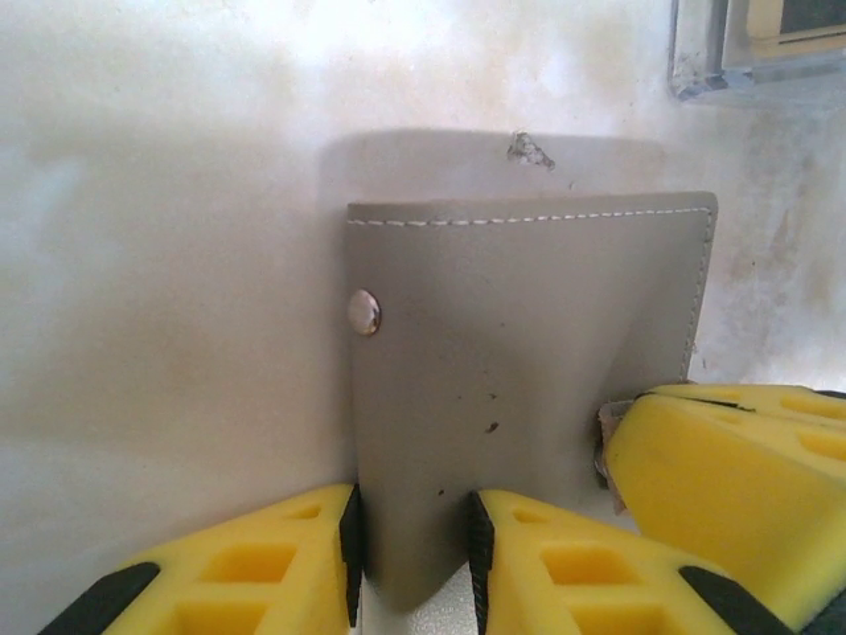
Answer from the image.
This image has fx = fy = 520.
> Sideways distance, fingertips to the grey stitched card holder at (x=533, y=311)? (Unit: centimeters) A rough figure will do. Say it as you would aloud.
right two centimetres
